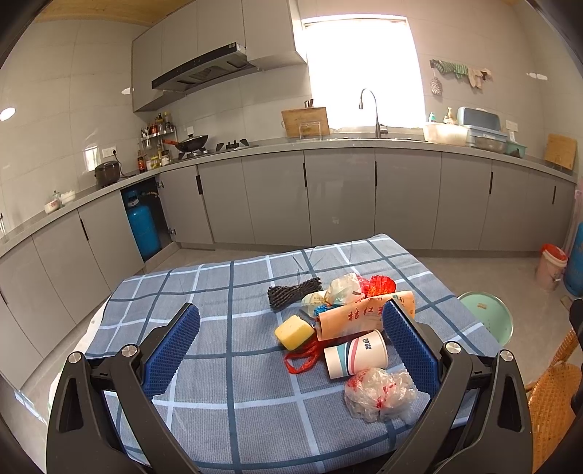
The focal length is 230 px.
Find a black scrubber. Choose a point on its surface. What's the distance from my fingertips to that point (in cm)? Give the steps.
Where the fingertips would meet: pixel (288, 298), depth ≈ 13.1 cm
Black scrubber: pixel (282, 296), depth ≈ 44.3 cm
Forward = object depth - fingertip depth = 44.3 - 13.1 = 31.2 cm
Right of the fingertips ≈ -1.2 cm
Down from the fingertips ≈ 8.0 cm
Distance = √(forward² + right² + down²) = √(31.2² + (-1.2)² + 8.0²) = 32.2 cm
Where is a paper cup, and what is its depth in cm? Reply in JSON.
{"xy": [363, 353], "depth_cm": 27.3}
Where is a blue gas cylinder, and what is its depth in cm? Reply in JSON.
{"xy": [140, 219], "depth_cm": 160.0}
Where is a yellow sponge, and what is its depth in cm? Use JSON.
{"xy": [294, 331], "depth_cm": 32.9}
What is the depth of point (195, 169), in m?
1.525
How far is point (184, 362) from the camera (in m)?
0.337
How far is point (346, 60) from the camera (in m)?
1.352
